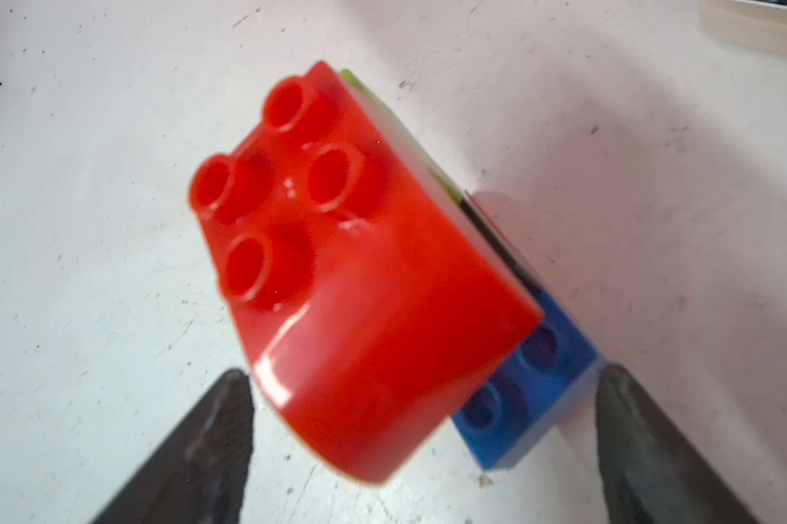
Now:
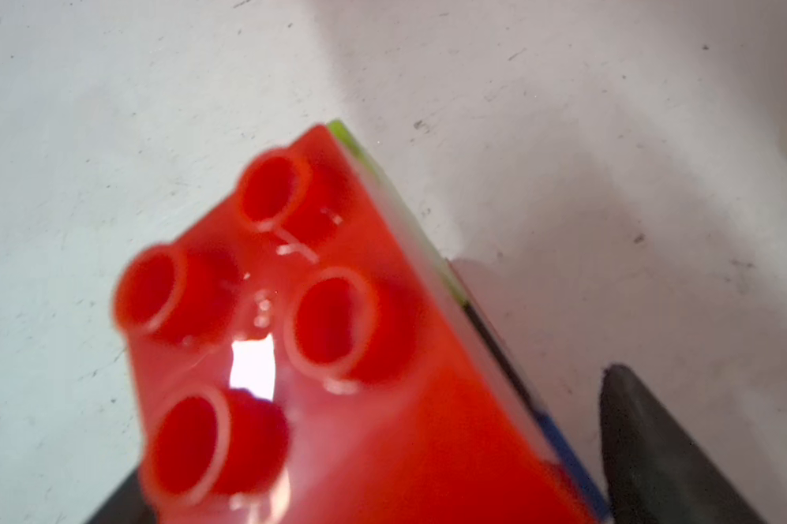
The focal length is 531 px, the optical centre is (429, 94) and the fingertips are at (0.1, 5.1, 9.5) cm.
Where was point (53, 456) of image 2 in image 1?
[149, 417]
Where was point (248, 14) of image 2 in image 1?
[245, 30]
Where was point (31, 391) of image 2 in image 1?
[121, 373]
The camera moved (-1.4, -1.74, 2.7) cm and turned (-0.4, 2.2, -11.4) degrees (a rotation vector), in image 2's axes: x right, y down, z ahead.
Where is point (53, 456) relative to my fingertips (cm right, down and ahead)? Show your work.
In image 1: (149, 417)
Lens distortion: small
Corrected for the turn = (149, 417) rotated by (0.4, -2.2, 11.4) degrees = (64, 355)
Shift in y = 355 - 456 = -101 px
Pixels from centre = 355 - 94 = 261 px
Depth = (focal length * move down - pixels from centre * move ahead) / shift = (531 * (-1.74) - 261 * 2.7) / (-101) = (-923.94 - 704.7) / (-101) = -1628.64 / (-101) = 16.1 cm
Right of the camera: about -11.4 cm
Down from the camera: about 10.3 cm
Offset = (right, down, depth) - fingertips = (-11.4, 10.3, 16.1) - (0.1, 5.1, 9.5) = (-11.5, 5.2, 6.6) cm
Between the fingers? no
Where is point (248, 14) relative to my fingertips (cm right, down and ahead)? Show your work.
In image 1: (245, 30)
Lens distortion: small
Corrected for the turn = (245, 30) rotated by (0.4, -2.2, 11.4) degrees = (239, -12)
Shift in y = -12 - 14 = -26 px
Pixels from centre = -12 - 94 = -106 px
Depth = (focal length * move down - pixels from centre * move ahead) / shift = (531 * (-1.74) - (-106) * 2.7) / (-26) = (-923.94 - (-286.2)) / (-26) = -637.74 / (-26) = 24.5 cm
Right of the camera: about -8.3 cm
Down from the camera: about -3.4 cm
Offset = (right, down, depth) - fingertips = (-8.3, -3.4, 24.5) - (0.1, 5.1, 9.5) = (-8.4, -8.5, 15.0) cm
Between the fingers? no
